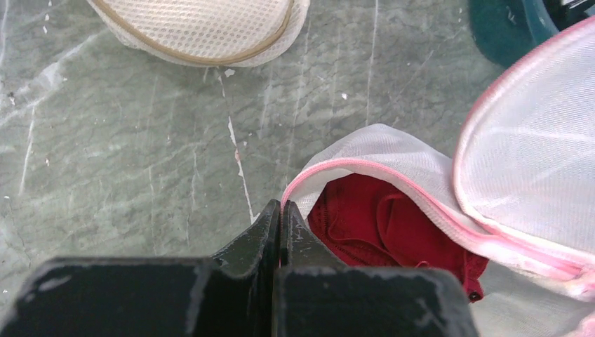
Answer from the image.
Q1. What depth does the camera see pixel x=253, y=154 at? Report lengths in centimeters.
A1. about 25.3 centimetres

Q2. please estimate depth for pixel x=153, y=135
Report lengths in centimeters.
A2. about 22.3 centimetres

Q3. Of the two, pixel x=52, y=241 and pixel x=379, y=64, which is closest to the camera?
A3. pixel x=52, y=241

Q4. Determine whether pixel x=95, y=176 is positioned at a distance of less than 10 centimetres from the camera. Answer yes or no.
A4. no

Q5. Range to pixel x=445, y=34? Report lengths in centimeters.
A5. about 36.6 centimetres

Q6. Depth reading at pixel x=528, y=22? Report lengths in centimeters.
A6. about 30.7 centimetres

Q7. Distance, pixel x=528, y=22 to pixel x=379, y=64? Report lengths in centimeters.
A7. about 15.6 centimetres

